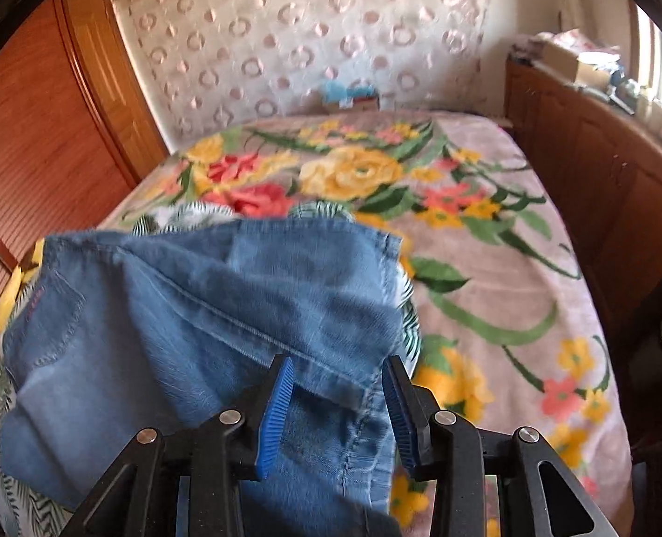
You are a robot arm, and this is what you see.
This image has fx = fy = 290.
<question>If I'm looking through this camera, how far away is the surface at (196, 371), in inches? Reply in plain English.</question>
<answer>5.3 inches or so.</answer>
<question>Would the surface at (135, 88) be more than 20 inches from the camera in this shot? True or false?</question>
<answer>true</answer>
<question>what depth is the surface at (423, 234) at
[inches] Reply in plain English.</question>
<answer>Roughly 21.5 inches from the viewpoint.</answer>
<question>Determine whether the surface at (485, 187) or the surface at (262, 232) is closer to the camera. Reply in plain English.</question>
<answer>the surface at (262, 232)</answer>
<question>Which is closer: the surface at (354, 47), the surface at (440, 399)? Reply in plain English.</question>
<answer>The surface at (440, 399) sits closer.</answer>
<question>How far would I have to move to get from the surface at (135, 88) to the surface at (196, 371) in a straight line, in inches? Reply in plain English.</question>
<answer>Just about 89.4 inches.</answer>
<question>need distance the surface at (440, 399) to the surface at (262, 232)
[inches] Reply in plain English.</question>
<answer>approx 12.5 inches</answer>
